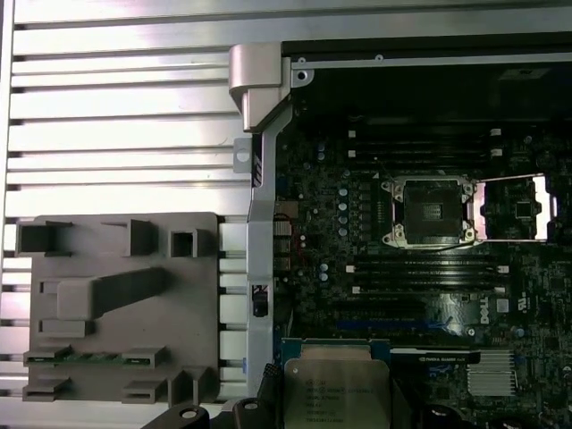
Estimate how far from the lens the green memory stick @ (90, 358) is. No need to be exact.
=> Looks like 38 cm.
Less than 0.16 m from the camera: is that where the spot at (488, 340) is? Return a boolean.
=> False
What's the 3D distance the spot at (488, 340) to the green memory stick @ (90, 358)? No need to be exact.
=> approx 41 cm
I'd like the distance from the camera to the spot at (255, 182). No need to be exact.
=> Its depth is about 24 cm.
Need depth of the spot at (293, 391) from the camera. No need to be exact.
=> I'd estimate 13 cm.
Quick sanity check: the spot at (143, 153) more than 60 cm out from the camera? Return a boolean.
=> False
